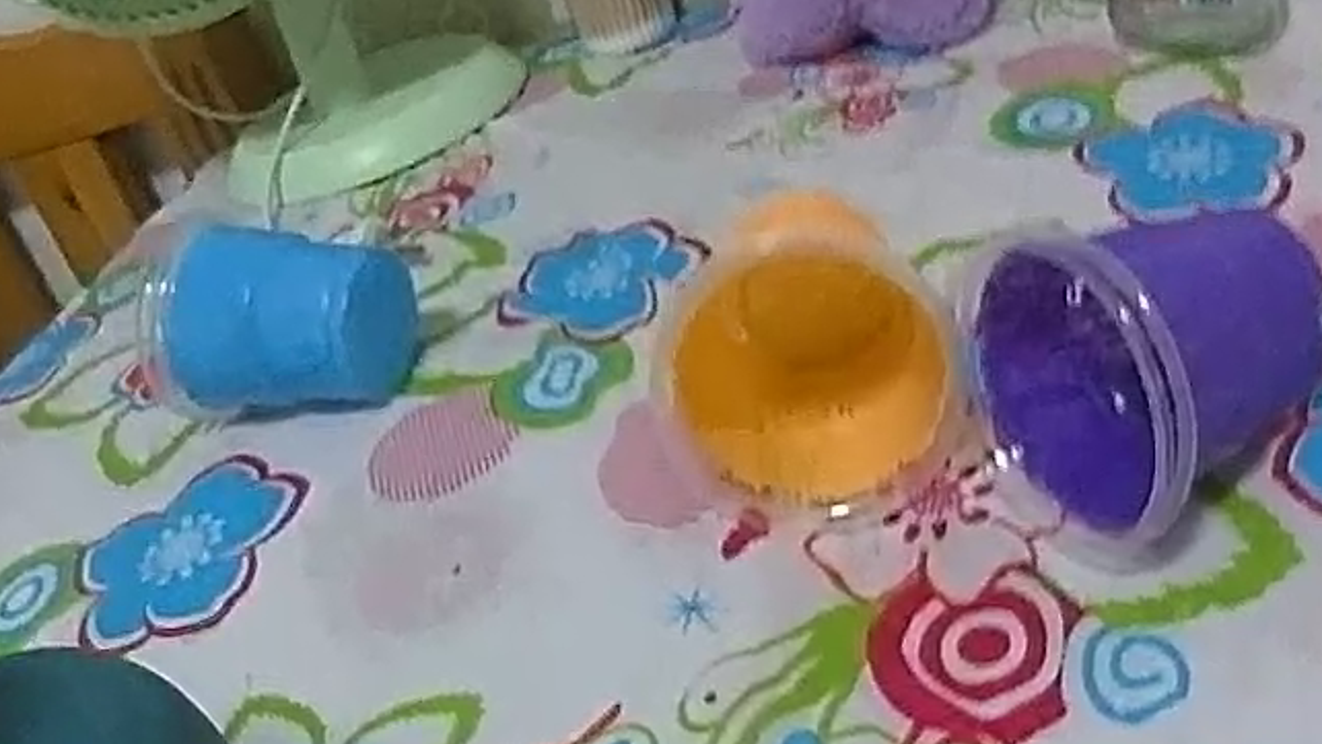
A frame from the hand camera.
Question: For this image, determine the depth of the blue cup at (250, 316).
(1) 175cm
(2) 86cm
(3) 20cm
(4) 42cm
Answer: 4

Question: Would you mind estimating how wide the blue cup at (250, 316) is?
(1) 4cm
(2) 6cm
Answer: 2

Question: The blue cup at (250, 316) — how long is it?
(1) 20cm
(2) 10cm
Answer: 2

Question: What is the distance between the camera and the purple cup at (1199, 326)?
(1) 24cm
(2) 46cm
Answer: 1

Question: If I drew a straight line from the blue cup at (250, 316) to the purple cup at (1199, 326), how long would it be?
(1) 30cm
(2) 15cm
Answer: 1

